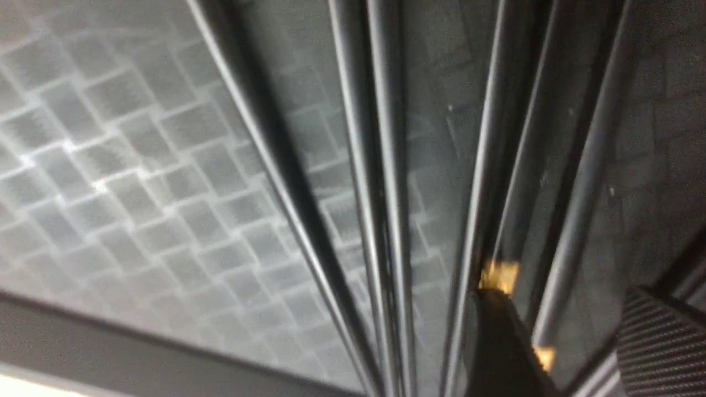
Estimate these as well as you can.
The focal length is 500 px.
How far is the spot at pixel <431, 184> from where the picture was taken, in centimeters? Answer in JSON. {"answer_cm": 11.2}
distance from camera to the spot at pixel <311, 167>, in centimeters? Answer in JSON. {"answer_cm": 11.0}
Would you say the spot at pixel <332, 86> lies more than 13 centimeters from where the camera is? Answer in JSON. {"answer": false}
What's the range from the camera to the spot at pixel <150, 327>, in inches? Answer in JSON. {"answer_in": 5.4}
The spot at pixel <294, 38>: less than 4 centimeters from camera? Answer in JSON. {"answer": false}
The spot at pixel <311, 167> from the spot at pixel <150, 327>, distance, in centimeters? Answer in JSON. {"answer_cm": 6.7}
